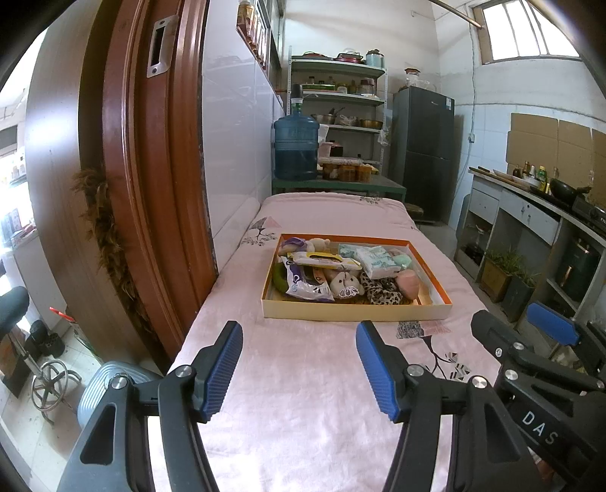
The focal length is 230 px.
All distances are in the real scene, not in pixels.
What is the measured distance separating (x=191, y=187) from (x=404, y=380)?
346mm

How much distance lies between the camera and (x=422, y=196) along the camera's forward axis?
7.150ft

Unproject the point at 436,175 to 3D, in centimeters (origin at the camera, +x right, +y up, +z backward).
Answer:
(146.1, 96.3, -206.4)

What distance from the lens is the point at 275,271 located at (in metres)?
0.398

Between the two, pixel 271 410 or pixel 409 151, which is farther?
pixel 409 151

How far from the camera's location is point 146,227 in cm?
28.7

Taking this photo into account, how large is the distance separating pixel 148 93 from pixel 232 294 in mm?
347

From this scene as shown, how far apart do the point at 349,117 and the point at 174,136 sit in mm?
2317

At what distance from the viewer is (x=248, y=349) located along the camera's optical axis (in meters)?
0.278

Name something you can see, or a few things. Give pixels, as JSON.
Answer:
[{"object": "high window", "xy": [530, 34]}]

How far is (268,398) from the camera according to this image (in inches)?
8.64

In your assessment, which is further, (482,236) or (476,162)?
(476,162)

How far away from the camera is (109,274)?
342mm

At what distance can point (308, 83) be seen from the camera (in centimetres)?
196.5

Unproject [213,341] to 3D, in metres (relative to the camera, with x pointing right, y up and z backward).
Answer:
(-0.118, -0.105, -0.289)

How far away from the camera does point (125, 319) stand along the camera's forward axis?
41.0 cm

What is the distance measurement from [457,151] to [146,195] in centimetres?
285.1

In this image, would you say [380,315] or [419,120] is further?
[419,120]
